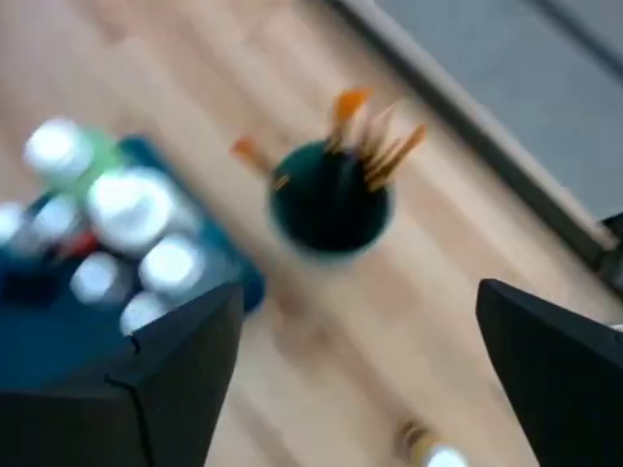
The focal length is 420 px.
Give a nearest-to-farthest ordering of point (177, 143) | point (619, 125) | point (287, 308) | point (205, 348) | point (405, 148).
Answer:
1. point (205, 348)
2. point (405, 148)
3. point (287, 308)
4. point (177, 143)
5. point (619, 125)

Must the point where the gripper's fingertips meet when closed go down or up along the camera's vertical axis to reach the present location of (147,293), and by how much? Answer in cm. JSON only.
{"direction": "down", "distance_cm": 2.4}

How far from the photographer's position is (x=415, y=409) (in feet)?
1.211

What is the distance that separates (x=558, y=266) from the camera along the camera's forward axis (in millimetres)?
396

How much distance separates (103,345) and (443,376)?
307mm

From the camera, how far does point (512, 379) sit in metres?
0.091

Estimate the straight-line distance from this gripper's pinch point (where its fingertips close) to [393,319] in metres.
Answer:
0.293

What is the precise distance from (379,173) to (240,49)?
268 mm

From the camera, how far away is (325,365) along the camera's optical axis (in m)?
0.381

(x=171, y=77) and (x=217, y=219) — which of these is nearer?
(x=217, y=219)

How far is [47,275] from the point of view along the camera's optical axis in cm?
40.0

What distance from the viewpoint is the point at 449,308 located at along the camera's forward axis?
15.34 inches

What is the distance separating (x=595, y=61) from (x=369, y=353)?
158.0 cm

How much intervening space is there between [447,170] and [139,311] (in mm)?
311

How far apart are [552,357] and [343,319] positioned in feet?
1.047

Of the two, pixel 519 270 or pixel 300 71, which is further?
pixel 300 71

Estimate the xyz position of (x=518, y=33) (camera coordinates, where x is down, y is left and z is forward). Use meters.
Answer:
(-0.714, -0.738, 1.457)

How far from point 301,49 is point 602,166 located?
1296 mm

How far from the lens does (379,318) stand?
38.9 centimetres

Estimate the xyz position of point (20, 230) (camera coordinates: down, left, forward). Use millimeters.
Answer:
(-2, 210, 314)

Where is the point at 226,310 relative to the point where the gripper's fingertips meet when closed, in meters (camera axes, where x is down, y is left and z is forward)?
(0.000, 0.034, -0.013)

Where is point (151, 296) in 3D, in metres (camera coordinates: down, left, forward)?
(0.043, 0.111, 0.298)

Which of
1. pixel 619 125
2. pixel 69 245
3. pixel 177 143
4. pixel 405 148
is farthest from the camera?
pixel 619 125

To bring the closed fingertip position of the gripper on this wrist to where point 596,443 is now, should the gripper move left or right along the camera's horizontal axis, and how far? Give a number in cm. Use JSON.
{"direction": "right", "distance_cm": 3.1}

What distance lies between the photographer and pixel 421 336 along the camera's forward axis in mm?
384

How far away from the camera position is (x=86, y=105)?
449mm

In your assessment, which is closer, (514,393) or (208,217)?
(514,393)
